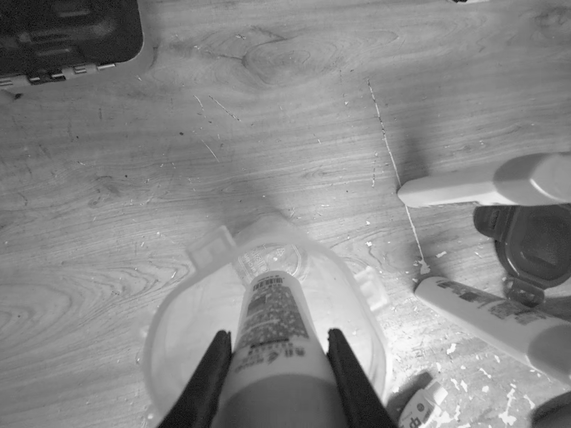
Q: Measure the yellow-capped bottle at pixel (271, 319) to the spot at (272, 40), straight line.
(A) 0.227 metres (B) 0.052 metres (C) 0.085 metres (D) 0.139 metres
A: A
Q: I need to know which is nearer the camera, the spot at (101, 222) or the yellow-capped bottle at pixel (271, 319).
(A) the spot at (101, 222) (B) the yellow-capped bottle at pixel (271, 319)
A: B
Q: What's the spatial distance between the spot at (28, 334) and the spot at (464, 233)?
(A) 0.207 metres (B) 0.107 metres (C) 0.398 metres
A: C
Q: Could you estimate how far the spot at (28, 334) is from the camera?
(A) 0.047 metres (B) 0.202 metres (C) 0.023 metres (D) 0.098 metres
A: B
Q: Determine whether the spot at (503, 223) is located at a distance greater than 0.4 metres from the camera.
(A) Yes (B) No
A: B
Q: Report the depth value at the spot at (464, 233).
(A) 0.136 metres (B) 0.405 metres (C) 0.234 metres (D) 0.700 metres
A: C
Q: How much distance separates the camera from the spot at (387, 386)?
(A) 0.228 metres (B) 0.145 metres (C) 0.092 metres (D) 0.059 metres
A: A
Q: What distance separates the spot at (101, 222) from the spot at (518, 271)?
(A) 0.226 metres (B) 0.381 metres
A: B
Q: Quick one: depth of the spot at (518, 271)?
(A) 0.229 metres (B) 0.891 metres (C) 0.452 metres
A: A
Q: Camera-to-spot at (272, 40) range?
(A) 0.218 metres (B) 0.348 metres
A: A
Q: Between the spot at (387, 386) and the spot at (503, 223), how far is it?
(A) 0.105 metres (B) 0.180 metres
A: B
